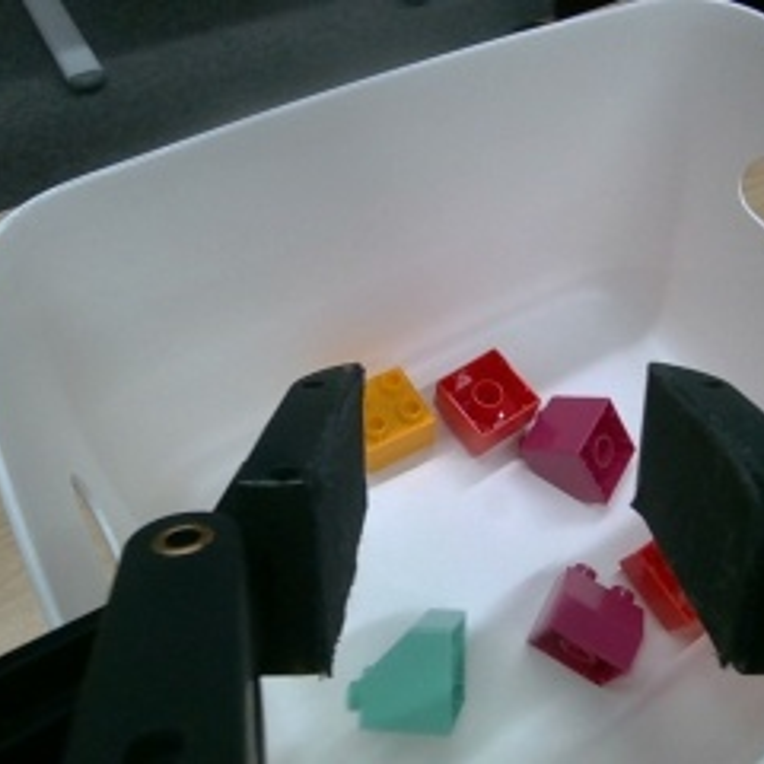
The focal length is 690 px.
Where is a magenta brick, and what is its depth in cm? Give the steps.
Position in the image: (587, 622)
Edge pixels: (548, 601), (637, 650)
Size in pixels = √((637 - 548)² + (650 - 601)²) = 102 px
Real size ≈ 3.6 cm
Depth = focal length × real size / size in pixels = 690 × 3.6 / 102 = 24.4 cm
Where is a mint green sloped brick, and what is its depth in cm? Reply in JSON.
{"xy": [415, 682], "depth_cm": 22.8}
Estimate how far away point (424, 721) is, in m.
0.23
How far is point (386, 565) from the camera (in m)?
0.27
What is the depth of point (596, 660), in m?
0.23
